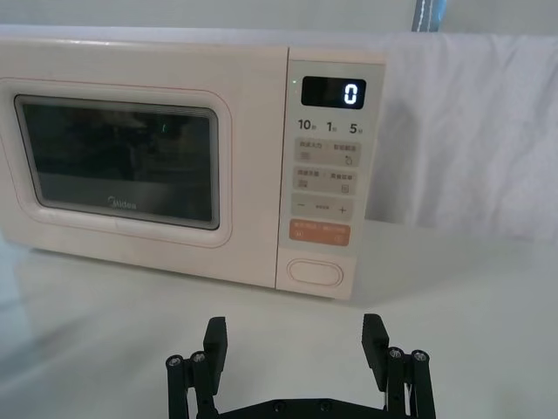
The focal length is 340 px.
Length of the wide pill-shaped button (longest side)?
58mm

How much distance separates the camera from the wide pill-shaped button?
354mm

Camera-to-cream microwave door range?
358mm

